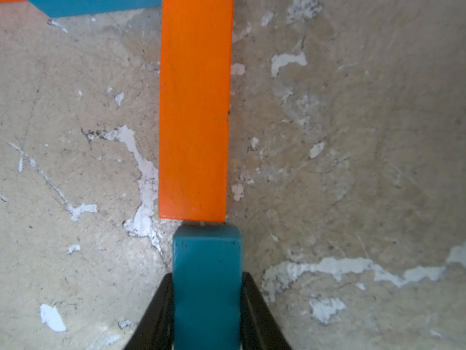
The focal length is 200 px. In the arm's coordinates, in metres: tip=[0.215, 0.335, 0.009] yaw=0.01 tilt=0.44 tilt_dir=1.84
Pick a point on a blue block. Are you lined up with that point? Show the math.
Blue block: at (207, 248)
Spot straight below the gripper: (205, 285)
Offset right in the image ≈ 0.002 m
Offset up in the image ≈ 0.021 m
Image right, in the arm's axes = (cos(yaw), sin(yaw)) = (cos(0.01), sin(0.01)) = (1.000, 0.010)
Image up, in the arm's axes = (-sin(yaw), cos(yaw)) = (-0.010, 1.000)
Move = offset right × image right + offset up × image up = 0.002 × (1.000, 0.010) + 0.021 × (-0.010, 1.000) = (0.002, 0.021) m
New position = tip + move = (0.215, 0.335) + (0.002, 0.021) = (0.217, 0.356) m
Distance to move = √(0.002² + 0.021²) = 0.021 m
Lined up (within 0.02 m)? 0.021 ≥ 0.02, so no
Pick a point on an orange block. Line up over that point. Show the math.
Orange block: at (197, 12)
Spot straight below the gripper: (205, 285)
Offset right in the image ≈ -0.003 m
Offset up in the image ≈ 0.109 m
Image right, in the arm's axes = (cos(yaw), sin(yaw)) = (cos(0.01), sin(0.01)) = (1.000, 0.010)
Image up, in the arm's axes = (-sin(yaw), cos(yaw)) = (-0.010, 1.000)
Move = offset right × image right + offset up × image up = -0.003 × (1.000, 0.010) + 0.109 × (-0.010, 1.000) = (-0.004, 0.109) m
New position = tip + move = (0.215, 0.335) + (-0.004, 0.109) = (0.211, 0.444) m
Distance to move = √((-0.004)² + 0.109²) = 0.109 m
Lined up to begin with (within 0.02 m)? 0.109 ≥ 0.02, so no
